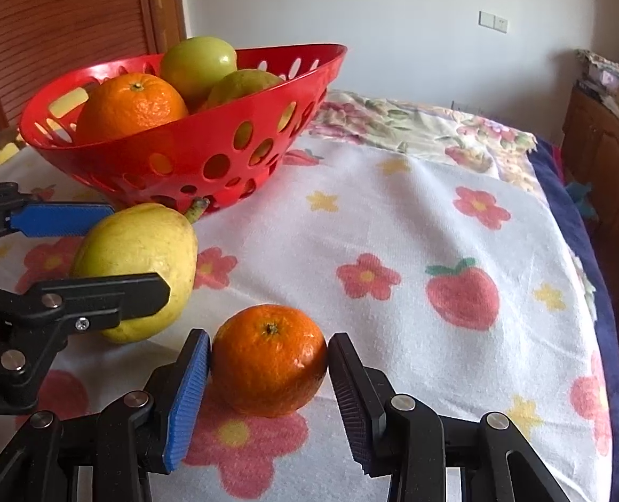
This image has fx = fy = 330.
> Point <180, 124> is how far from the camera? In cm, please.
about 12.3 centimetres
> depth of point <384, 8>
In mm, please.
about 1439 millimetres
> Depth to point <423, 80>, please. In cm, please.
about 167.4 centimetres
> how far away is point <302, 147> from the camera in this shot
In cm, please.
about 29.1 centimetres
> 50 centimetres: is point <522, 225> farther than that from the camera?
no
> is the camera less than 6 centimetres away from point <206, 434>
no
